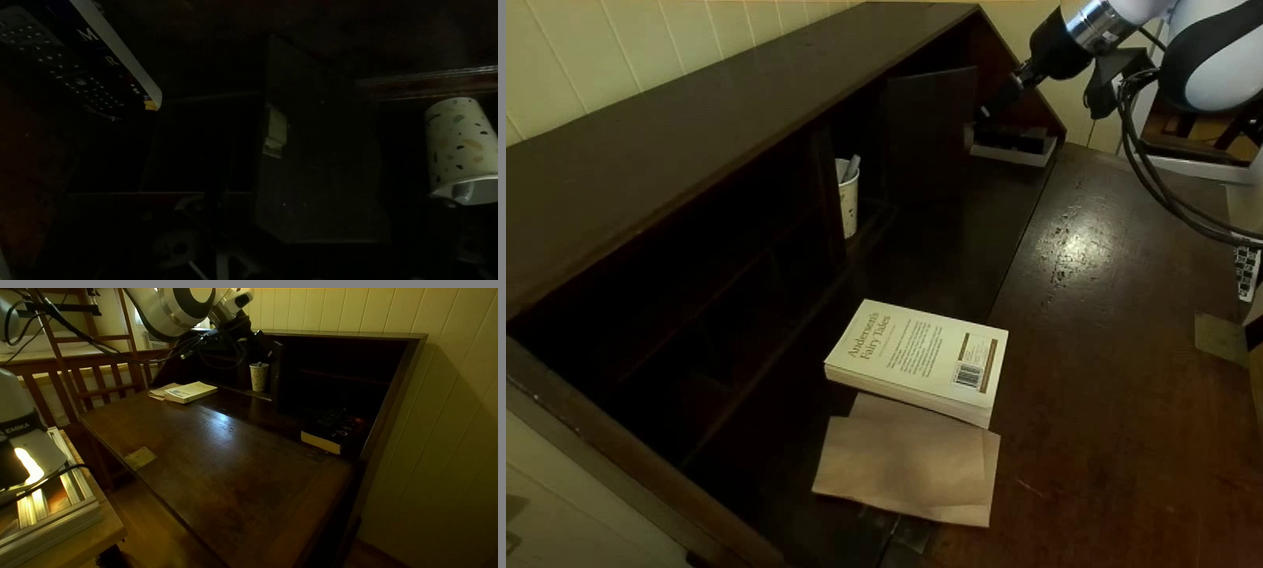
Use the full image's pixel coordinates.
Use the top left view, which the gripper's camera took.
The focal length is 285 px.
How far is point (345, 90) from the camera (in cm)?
32.0
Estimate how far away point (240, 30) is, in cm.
29.4
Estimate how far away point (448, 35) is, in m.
0.28
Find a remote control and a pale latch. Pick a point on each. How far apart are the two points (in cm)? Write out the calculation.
Remote control: at (50, 59), depth: about 27.3 cm
Pale latch: at (276, 131), depth: about 22.8 cm
Offset in the image plane: about 22.4 cm
Depth offset = 27.3 - 22.8 = 4.5 cm
Total distance = sqrt(offset in the image plane^2 + depth offset^2) = sqrt(22.4^2 + 4.5^2) = 22.8 cm
